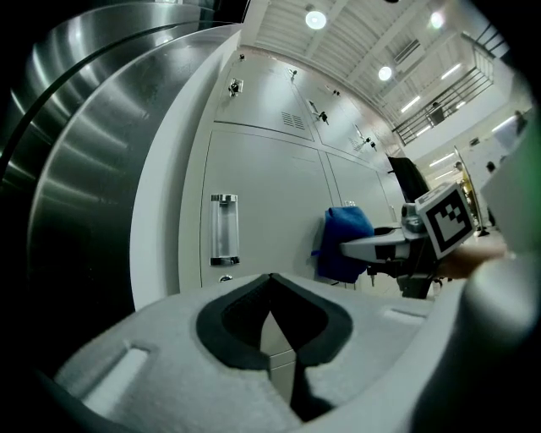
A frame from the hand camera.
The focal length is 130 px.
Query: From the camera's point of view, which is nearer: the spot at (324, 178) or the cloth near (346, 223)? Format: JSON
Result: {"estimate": "cloth near (346, 223)"}
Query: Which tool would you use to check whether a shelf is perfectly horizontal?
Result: A spirit level
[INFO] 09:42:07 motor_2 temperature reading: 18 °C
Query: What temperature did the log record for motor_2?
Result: The log recorded 18 °C for motor_2.
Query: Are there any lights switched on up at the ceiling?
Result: Yes, several lights are glowing on the ceiling.
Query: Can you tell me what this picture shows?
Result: A wide-angle view from a gripper shows a tall grey cabinet with a clear handle, a curved shiny metal surface on the left, and another gripper-like device with a black-and-white marker near something blue on the right, all under a high lit ceiling.
